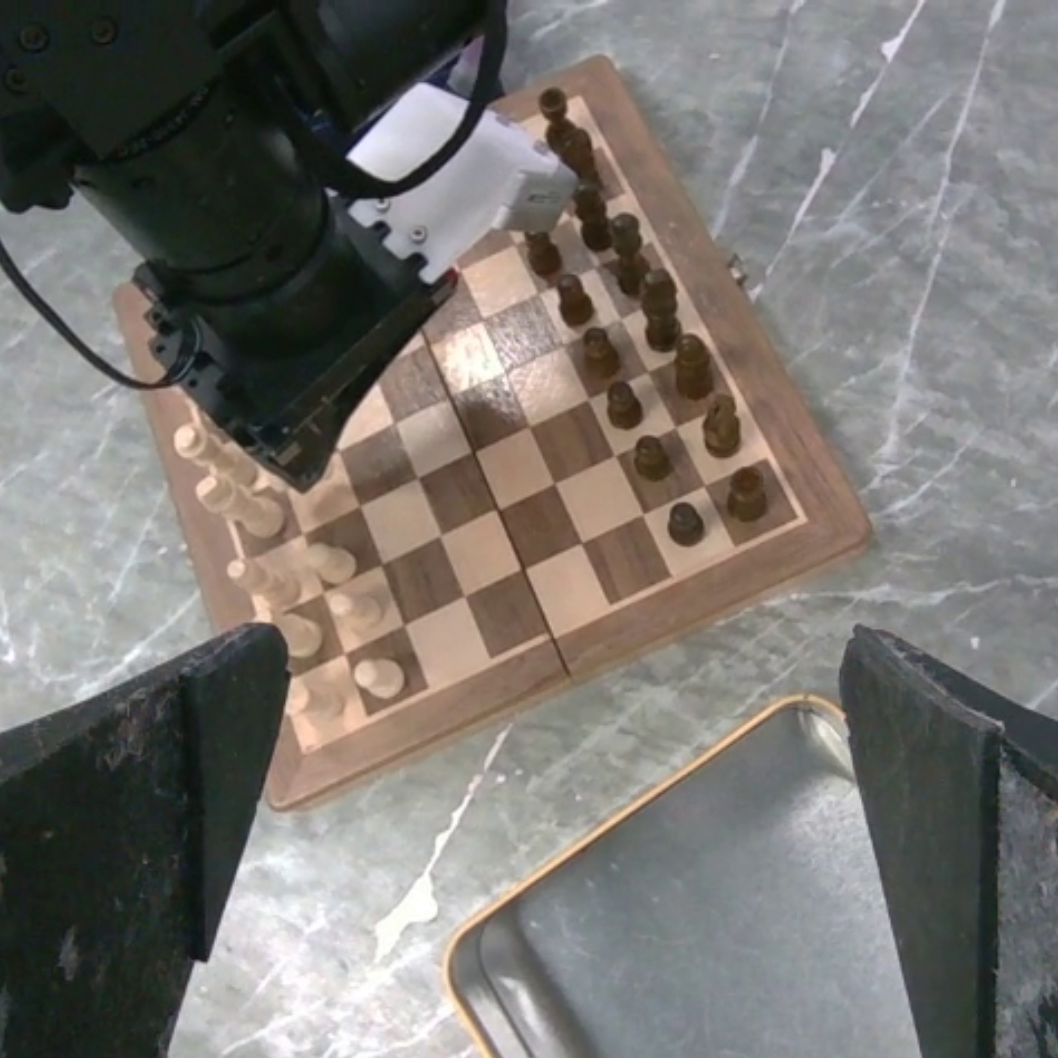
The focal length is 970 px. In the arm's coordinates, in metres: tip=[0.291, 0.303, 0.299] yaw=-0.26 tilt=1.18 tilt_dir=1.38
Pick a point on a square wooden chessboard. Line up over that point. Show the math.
Square wooden chessboard: pixel (492, 512)
Where the gripper would land: (683, 766)
Gap right in the picture ≈ -0.082 m
Gap up in the picture ≈ 0.112 m
Picture right, in the arm's axes = (cos(yaw), sin(yaw)) = (cos(-0.26), sin(-0.26)) = (0.966, -0.257)
Picture up, in the arm's axes = (-sin(yaw), cos(yaw)) = (0.257, 0.966)
Move = gap right × picture right + gap up × picture up = -0.082 × (0.966, -0.257) + 0.112 × (0.257, 0.966) = (-0.050, 0.129) m
New position = tip + move = (0.291, 0.303) + (-0.050, 0.129) = (0.241, 0.432) m
Length of the move = √((-0.050)² + 0.129²) = 0.138 m
Lined up before moving (within 0.02 m)? 0.138 ≥ 0.02, so no
